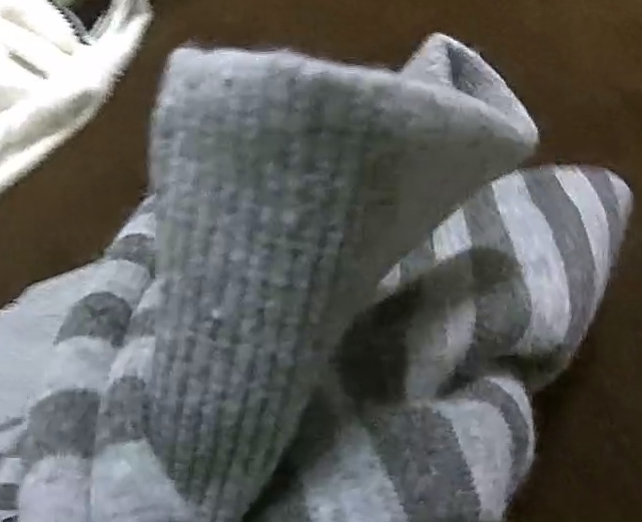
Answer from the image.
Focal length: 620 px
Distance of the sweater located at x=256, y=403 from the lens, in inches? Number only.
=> 2.9
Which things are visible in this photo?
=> Striped garment, white cloth item, brown surface
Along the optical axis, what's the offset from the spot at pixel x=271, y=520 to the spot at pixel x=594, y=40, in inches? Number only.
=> 7.9
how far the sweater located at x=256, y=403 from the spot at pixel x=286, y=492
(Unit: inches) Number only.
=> 0.6
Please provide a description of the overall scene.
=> A bunched-up garment with grey and white stripes and a grey ribbed section lies on a dark brown surface. Part of a white cloth item is visible in the upper left corner.
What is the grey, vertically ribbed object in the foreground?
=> A ribbed knit cuff or band
